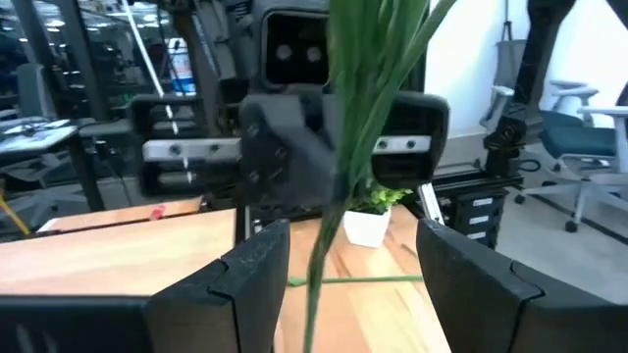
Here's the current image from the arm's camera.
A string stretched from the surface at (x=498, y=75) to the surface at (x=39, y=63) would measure 3.90 meters.
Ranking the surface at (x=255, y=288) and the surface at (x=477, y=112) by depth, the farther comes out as the surface at (x=477, y=112).
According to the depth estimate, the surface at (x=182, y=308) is 0.04 meters from the camera.
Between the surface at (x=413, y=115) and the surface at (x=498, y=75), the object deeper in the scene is the surface at (x=498, y=75).
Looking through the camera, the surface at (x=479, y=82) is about 2.95 meters away.
